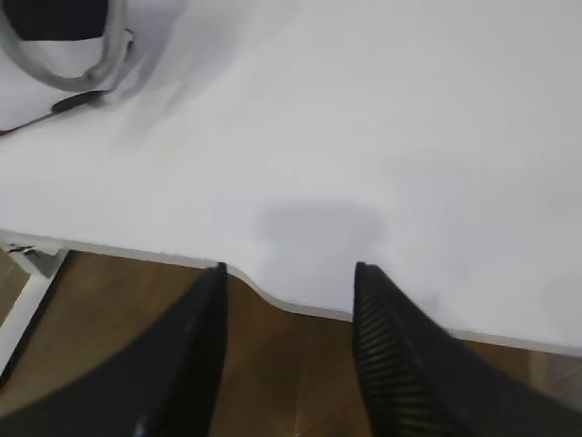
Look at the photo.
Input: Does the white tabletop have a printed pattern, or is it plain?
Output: The white tabletop is plain, with no printed pattern.
Input: Is the surface at <319, 349> nearer to the camera than the surface at <486, 175>, or the other way round?
Output: the surface at <486, 175>
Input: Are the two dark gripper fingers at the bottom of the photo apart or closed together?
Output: The two gripper fingers are apart, with a gap between them.
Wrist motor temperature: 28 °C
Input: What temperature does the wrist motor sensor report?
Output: The wrist motor sensor reports 28 °C.
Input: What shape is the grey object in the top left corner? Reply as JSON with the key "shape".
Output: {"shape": "curved"}
Input: Does the white table leg at <27, 291> fall at a range of less than 70 in from the camera? Yes or no?
Output: yes
